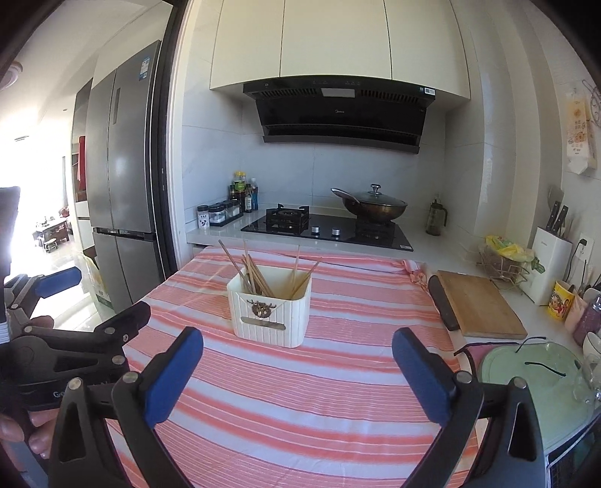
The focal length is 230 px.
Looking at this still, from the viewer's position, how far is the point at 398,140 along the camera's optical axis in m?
1.034

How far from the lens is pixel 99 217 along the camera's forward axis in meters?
1.111

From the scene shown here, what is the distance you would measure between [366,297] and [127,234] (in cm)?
127.2

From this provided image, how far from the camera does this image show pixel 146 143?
0.808 m

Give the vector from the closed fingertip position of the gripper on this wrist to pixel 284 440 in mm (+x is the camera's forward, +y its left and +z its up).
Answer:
(145, 20, -240)

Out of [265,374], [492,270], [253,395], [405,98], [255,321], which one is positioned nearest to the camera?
[253,395]

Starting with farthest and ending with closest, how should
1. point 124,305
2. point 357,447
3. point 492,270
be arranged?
point 124,305
point 492,270
point 357,447

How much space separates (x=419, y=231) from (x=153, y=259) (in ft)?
4.737

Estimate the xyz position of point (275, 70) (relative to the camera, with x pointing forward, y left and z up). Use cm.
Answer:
(79.4, 9.8, 87.1)

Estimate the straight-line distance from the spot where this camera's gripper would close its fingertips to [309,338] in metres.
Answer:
0.397

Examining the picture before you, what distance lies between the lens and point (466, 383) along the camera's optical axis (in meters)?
0.064

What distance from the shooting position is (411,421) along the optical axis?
0.940 ft

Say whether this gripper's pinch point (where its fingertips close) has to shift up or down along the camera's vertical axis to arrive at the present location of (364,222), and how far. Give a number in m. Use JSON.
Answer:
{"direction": "up", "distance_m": 0.207}

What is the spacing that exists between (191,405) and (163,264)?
2.924 feet

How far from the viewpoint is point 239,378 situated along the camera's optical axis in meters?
0.385

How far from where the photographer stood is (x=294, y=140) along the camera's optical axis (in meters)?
1.194

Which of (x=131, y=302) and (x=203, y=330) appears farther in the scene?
(x=131, y=302)

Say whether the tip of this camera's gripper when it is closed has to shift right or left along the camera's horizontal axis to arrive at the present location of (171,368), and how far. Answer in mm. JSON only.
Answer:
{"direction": "left", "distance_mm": 55}

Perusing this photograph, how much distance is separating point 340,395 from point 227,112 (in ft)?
4.648

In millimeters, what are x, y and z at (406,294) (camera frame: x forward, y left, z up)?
(660, -343, -110)

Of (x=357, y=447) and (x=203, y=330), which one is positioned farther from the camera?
(x=203, y=330)

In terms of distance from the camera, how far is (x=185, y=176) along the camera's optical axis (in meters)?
0.920

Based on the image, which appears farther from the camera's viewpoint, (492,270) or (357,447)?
(492,270)

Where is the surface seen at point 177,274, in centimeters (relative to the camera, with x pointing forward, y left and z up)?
(74.7, 42.3, -5.1)

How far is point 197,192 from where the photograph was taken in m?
1.035

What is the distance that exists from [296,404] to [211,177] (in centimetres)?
114.0

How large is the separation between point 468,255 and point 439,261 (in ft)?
0.594
